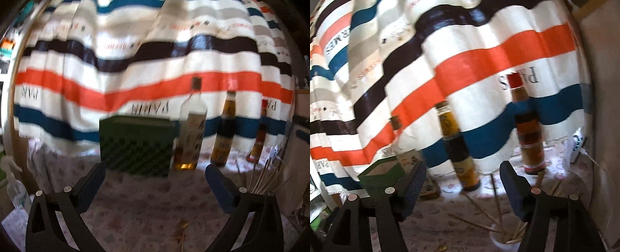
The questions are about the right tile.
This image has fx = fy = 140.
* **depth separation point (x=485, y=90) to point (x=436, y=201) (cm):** 8.6
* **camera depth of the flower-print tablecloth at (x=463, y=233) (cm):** 34.5
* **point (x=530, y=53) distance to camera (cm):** 22.8
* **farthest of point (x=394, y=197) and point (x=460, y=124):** point (x=460, y=124)
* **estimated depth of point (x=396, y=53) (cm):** 29.5
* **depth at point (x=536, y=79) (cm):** 24.4
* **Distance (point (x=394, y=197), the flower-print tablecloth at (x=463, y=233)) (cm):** 41.0
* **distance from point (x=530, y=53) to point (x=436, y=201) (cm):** 43.1
